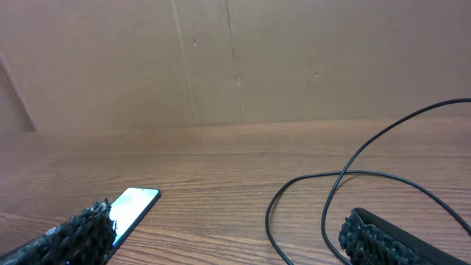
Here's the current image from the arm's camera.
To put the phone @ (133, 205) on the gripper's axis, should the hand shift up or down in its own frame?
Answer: down
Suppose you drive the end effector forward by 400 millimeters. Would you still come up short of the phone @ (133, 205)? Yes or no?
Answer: no
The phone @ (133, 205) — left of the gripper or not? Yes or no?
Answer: yes
